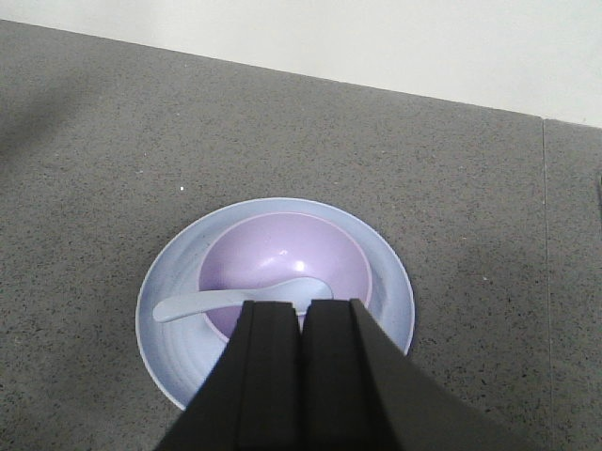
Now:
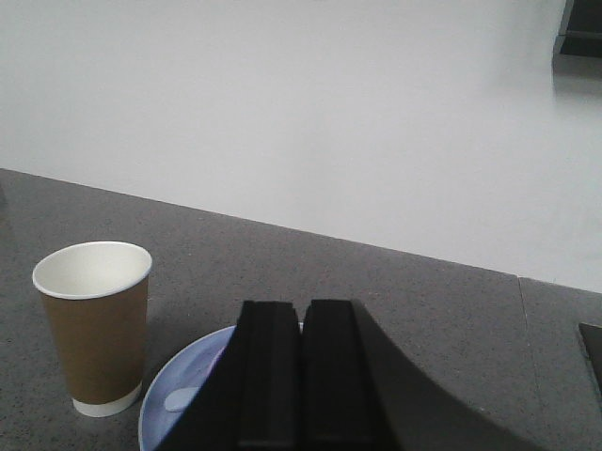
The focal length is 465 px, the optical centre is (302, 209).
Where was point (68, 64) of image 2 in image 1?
out of view
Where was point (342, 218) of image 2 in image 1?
[347, 58]
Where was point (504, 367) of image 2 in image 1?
[513, 231]
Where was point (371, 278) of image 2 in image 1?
[377, 132]
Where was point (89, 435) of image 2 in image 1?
[93, 326]
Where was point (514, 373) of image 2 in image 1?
[523, 237]
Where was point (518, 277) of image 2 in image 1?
[543, 119]
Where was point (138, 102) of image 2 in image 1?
out of view
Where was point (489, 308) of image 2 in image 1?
[505, 161]
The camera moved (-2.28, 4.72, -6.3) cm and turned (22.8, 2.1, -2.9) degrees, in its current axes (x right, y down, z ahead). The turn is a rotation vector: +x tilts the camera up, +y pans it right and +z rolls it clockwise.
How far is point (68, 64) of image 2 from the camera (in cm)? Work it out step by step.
Same point in image 1: out of view, so can't triangulate
Depth by eye ≈ 81.3 cm
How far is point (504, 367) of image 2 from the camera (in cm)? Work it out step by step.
Same point in image 1: (513, 231)
Lens distortion: small
Without the rotation = (513, 231) rotated by (-22.8, -2.1, 2.9) degrees = (508, 441)
Parallax in y = 441 - 367 = 74 px
Pixels from centre = 441 - 209 = 232 px
Depth = (focal length × move down - pixels from centre × move ahead) / parallax = (465 × 4.72 - 232 × (-6.3)) / 74 = (2194.8 - (-1461.6)) / 74 = 3656.4 / 74 = 49.4 cm
